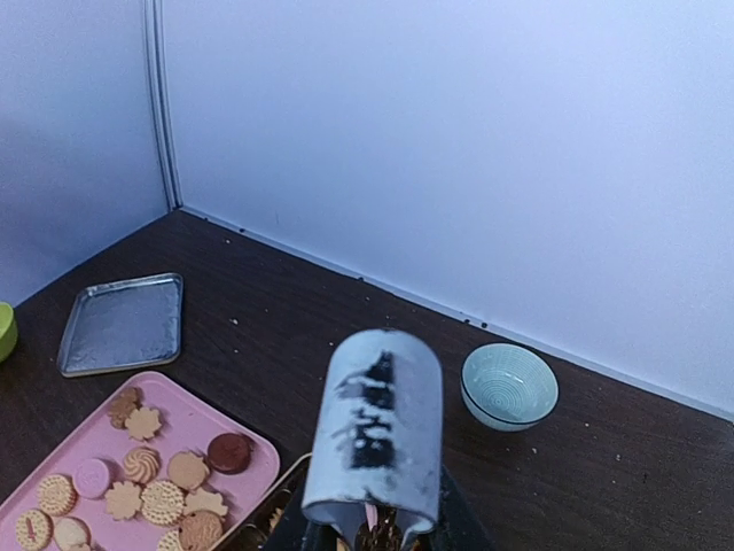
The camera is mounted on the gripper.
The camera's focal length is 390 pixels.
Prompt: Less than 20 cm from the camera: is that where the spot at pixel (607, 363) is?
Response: no

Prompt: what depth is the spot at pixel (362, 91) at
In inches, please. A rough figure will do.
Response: Close to 19 in.

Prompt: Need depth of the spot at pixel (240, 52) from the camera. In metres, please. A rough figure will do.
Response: Approximately 0.53 m.

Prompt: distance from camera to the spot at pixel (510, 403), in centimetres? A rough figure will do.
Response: 41 cm or so.

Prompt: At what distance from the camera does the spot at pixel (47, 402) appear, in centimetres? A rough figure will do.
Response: It's about 35 cm away.

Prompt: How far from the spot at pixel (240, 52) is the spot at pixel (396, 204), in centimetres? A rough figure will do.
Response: Best guess: 36 cm.

